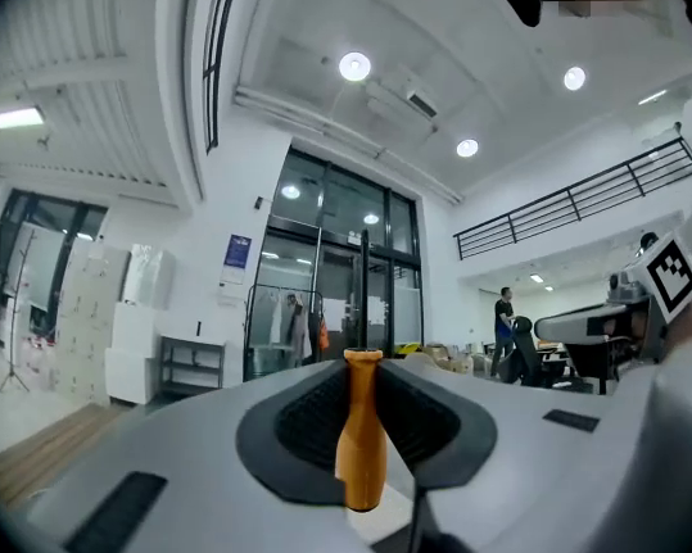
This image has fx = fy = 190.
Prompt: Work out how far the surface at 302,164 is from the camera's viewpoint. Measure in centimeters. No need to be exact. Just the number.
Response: 360

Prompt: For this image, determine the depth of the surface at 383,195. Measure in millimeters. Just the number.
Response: 4550

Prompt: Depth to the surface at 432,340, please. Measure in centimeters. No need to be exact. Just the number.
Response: 385

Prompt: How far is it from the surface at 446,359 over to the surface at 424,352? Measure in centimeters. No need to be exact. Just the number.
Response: 47

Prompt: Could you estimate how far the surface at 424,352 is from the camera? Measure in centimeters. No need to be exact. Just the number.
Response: 350

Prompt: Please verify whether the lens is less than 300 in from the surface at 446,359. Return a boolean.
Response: true

